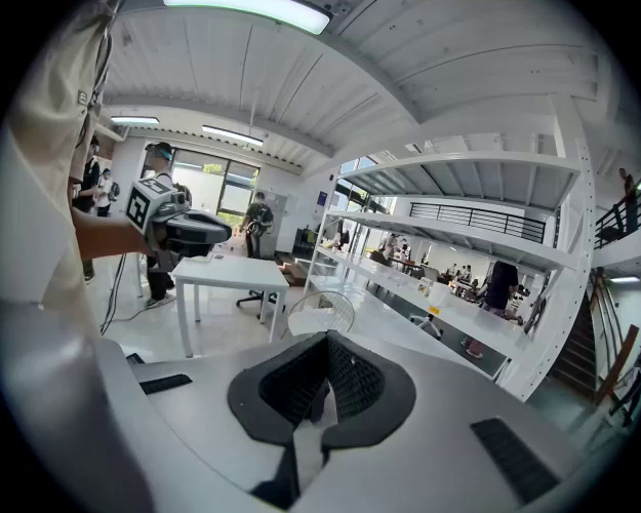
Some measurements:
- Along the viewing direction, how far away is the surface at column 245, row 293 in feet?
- around 7.3 ft
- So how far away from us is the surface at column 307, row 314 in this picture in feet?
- around 4.3 ft
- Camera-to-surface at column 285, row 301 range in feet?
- around 7.9 ft
